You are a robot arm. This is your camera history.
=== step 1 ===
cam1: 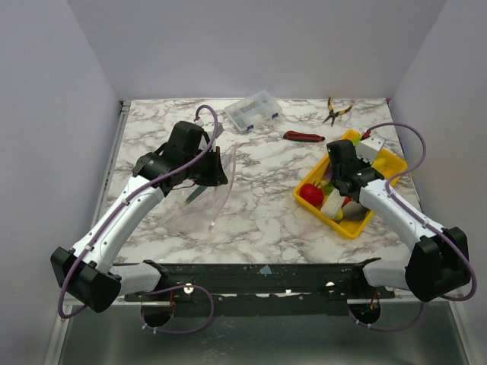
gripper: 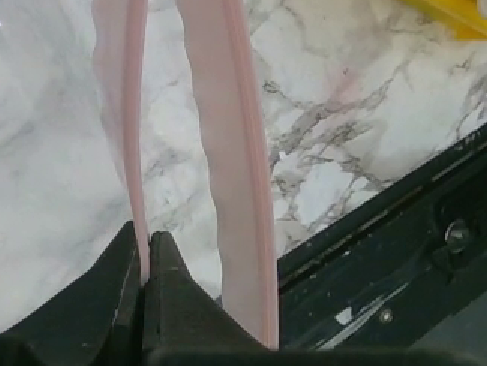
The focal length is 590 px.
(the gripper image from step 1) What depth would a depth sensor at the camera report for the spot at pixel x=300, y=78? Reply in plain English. About 17.1 inches.
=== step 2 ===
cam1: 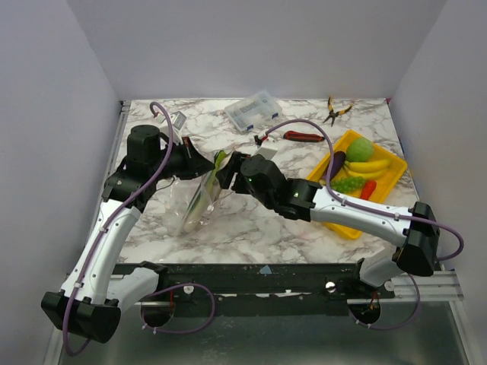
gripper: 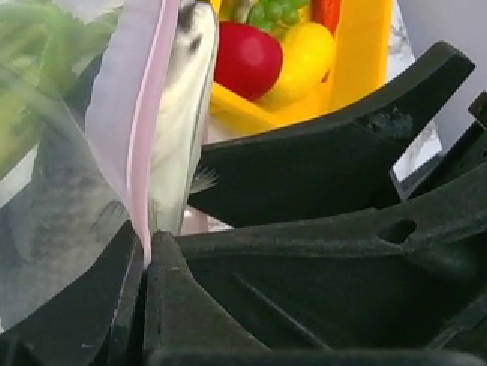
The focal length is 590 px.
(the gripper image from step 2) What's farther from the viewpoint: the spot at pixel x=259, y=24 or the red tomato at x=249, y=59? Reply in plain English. The spot at pixel x=259, y=24.
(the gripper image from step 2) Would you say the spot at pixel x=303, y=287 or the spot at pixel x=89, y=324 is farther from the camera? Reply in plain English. The spot at pixel x=303, y=287 is deeper.
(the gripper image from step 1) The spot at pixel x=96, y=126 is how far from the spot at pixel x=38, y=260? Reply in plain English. Estimated: 3.6 inches.
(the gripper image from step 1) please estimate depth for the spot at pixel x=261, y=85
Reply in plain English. I'd say 16.4 inches.
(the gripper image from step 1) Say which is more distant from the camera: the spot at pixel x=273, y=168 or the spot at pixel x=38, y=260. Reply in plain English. It's the spot at pixel x=273, y=168.
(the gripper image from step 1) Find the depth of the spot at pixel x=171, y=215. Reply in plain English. About 15.7 inches.
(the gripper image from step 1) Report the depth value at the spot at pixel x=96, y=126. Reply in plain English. Looks like 14.1 inches.
